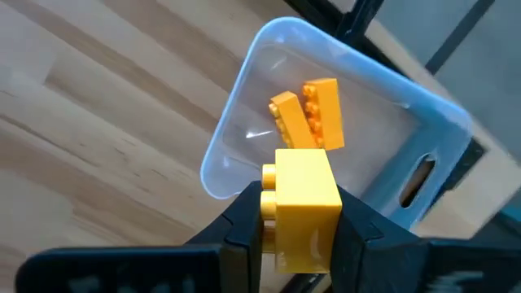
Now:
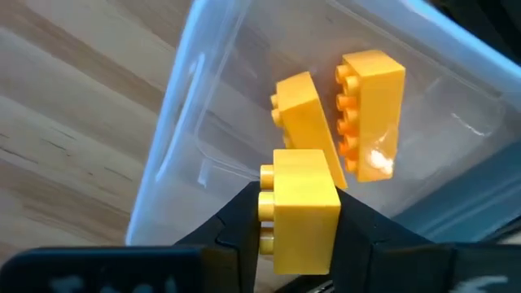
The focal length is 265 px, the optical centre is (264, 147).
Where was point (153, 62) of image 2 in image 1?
[198, 89]
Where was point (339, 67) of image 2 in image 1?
[304, 86]
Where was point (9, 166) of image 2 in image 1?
[78, 172]
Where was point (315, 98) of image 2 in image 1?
[294, 96]
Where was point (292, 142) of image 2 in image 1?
[284, 123]
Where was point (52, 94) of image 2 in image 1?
[130, 112]
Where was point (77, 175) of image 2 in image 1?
[127, 177]
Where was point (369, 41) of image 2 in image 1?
[317, 74]
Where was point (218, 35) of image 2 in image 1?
[237, 73]
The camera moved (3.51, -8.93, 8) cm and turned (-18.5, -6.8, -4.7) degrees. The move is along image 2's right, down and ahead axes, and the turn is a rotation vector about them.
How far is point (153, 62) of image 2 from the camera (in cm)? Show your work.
Same point in image 1: (198, 89)
Lens distortion: small
With the camera's turn undone = (198, 89) rotated by (18.5, 6.8, 4.7) degrees = (233, -13)
Shift in x = 233 − 153 = 80 px
Pixels from centre = 233 − 264 = -31 px
Depth = (focal length × move right − pixels from centre × move ahead) / shift = (265 × 3.51 − (-31) × 8) / 80 = (930.15 − (-248)) / 80 = 1178.15 / 80 = 14.7 cm
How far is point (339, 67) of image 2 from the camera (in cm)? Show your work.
Same point in image 1: (304, 86)
Lens distortion: small
With the camera's turn undone = (304, 86) rotated by (18.5, 6.8, 4.7) degrees = (355, -13)
Shift in y = -13 − 67 = -80 px
Pixels from centre = -13 − 147 = -160 px
Depth = (focal length × move down − pixels from centre × move ahead) / shift = (265 × (-8.93) − (-160) × 8) / (-80) = (-2366.45 − (-1280)) / (-80) = -1086.45 / (-80) = 13.6 cm
